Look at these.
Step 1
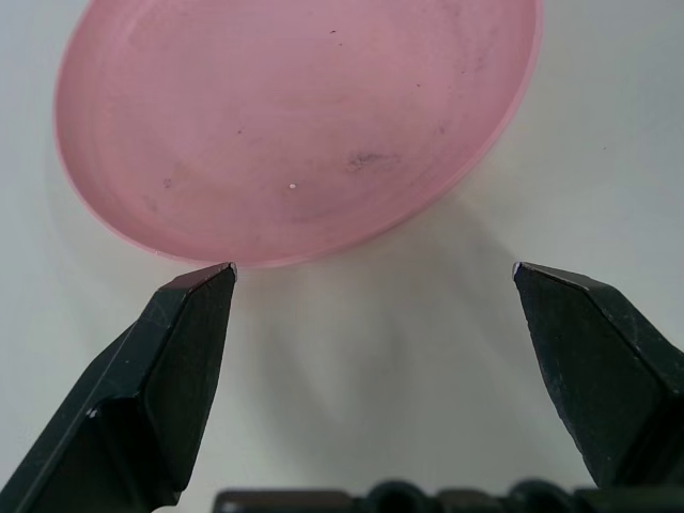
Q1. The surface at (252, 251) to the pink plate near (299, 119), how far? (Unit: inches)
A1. Just about 2.5 in.

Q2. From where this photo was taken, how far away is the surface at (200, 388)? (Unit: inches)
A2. The camera is 3.1 in from the surface at (200, 388).

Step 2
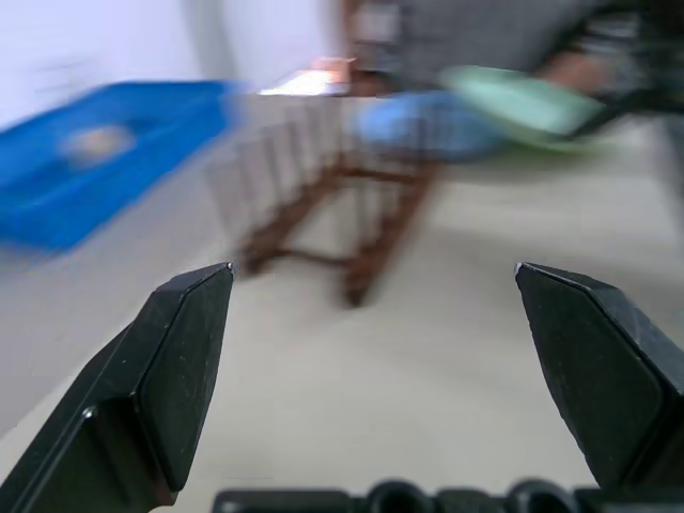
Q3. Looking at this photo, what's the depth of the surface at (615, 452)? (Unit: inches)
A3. That's 2.7 in.

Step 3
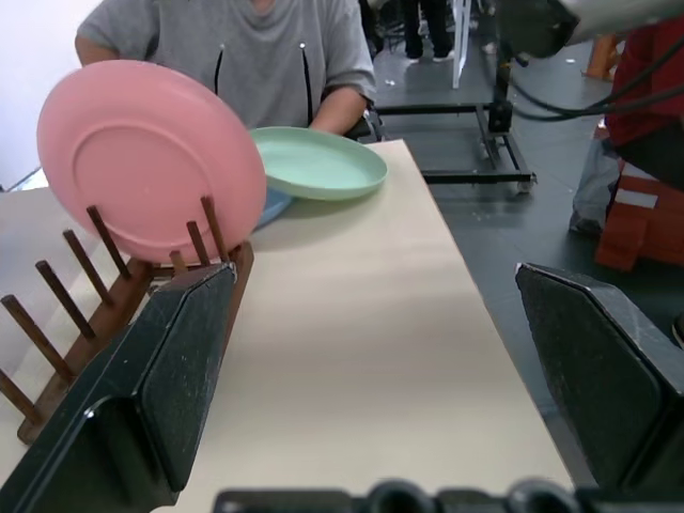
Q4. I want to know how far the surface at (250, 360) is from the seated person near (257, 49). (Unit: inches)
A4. That's roughly 28.6 in.

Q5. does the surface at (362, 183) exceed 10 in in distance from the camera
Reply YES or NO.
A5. YES

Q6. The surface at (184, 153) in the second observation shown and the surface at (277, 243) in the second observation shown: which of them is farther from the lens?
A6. The surface at (184, 153) in the second observation shown is deeper.

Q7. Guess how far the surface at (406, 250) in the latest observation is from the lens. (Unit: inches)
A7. It's roughly 16.7 in from the lens.

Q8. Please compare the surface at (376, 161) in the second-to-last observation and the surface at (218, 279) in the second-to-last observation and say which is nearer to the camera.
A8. The surface at (218, 279) in the second-to-last observation is the nearer one.

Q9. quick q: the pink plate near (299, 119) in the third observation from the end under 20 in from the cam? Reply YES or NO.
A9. YES

